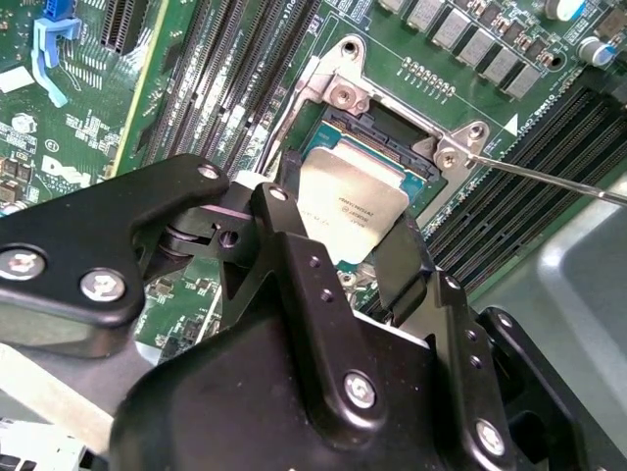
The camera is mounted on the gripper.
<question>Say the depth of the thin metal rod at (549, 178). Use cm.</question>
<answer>11.4 cm</answer>
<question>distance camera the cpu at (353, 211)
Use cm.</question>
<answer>14.8 cm</answer>
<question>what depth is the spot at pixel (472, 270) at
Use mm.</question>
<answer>181 mm</answer>
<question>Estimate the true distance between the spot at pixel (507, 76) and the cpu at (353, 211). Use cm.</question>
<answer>6.9 cm</answer>
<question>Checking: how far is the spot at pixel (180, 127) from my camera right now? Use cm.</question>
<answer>14.1 cm</answer>
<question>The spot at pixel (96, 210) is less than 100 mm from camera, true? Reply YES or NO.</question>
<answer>YES</answer>
